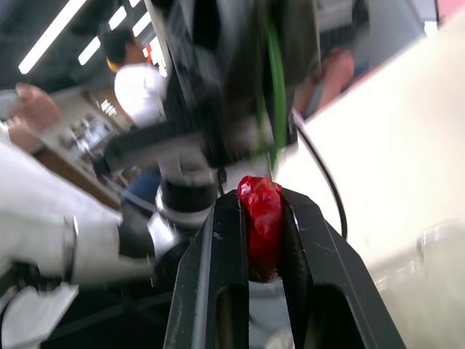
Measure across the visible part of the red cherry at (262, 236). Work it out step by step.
True size ≈ 2.9 cm
Endpoints: (258, 176), (265, 281)
Apparent size = √((265 − 258)² + (281 − 176)²) = 105 px
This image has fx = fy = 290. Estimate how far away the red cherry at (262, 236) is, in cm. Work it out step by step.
Depth = focal length × true size / apparent size = 290 × 2.9 / 105 = 8.0 cm
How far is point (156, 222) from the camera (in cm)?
30.6
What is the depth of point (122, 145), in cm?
11.8
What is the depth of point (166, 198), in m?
0.271
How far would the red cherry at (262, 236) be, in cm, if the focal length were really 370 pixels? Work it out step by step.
Depth = focal length × true size / apparent size = 370 × 2.9 / 105 = 10.2 cm
